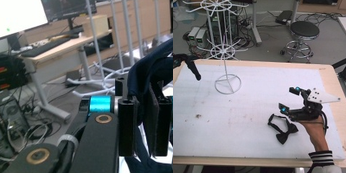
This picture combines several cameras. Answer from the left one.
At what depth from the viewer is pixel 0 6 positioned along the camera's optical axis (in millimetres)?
1471

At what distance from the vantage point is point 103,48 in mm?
2964

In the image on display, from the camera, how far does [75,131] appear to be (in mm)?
77

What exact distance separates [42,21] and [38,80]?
523mm

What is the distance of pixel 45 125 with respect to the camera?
1.74 meters

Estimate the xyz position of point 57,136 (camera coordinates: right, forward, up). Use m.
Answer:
(-0.225, 1.590, -0.408)

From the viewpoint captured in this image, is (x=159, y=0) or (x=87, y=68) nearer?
(x=87, y=68)

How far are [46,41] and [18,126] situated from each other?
0.76 meters

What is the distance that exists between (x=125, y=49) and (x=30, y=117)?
6.136 ft

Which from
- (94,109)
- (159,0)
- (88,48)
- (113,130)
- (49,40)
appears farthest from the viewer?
(159,0)

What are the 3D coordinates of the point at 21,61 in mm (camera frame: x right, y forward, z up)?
(-829, 2600, 323)

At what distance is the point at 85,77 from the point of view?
7.324 ft

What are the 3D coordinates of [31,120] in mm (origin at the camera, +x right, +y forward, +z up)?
(-506, 1899, -322)

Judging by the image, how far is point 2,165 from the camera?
1.42 meters

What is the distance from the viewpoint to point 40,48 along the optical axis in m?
1.54

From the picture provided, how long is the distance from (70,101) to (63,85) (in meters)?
0.47

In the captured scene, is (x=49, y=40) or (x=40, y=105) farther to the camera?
(x=40, y=105)

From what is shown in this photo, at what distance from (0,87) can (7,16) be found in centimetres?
139.4

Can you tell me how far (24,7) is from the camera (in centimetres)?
158.3

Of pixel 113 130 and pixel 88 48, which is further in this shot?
pixel 88 48

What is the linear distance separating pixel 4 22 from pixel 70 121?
0.95 m

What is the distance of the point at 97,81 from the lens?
7.058ft

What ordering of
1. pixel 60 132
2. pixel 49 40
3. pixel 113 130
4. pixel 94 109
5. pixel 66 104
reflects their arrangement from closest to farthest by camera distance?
pixel 113 130, pixel 94 109, pixel 60 132, pixel 49 40, pixel 66 104
